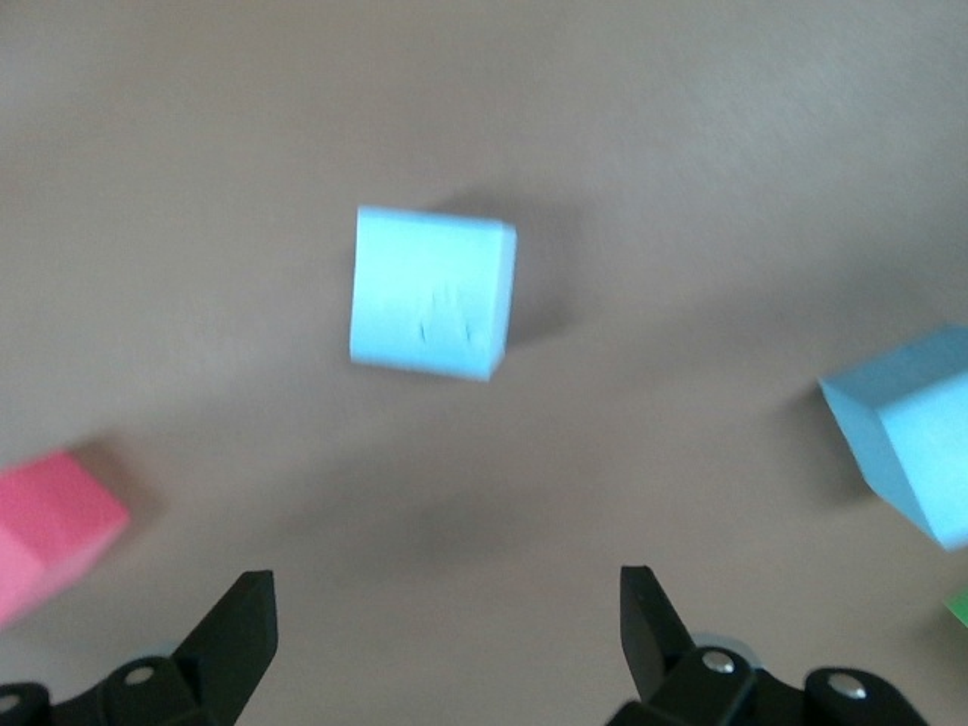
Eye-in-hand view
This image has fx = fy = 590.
The TCP, moving up or down in the tool frame to center on the light blue cube at <899, 407>, needs to go 1.4 inches up.
The lateral shift required before the jaws line up with the light blue cube at <899, 407> is 6.7 inches right.
The end effector points straight at the light blue block at <434, 273> after shifting 0.4 inches left and 3.5 inches up.
The left-right offset of the pink block at <62, 521> with respect to the end effector is 8.6 inches left.
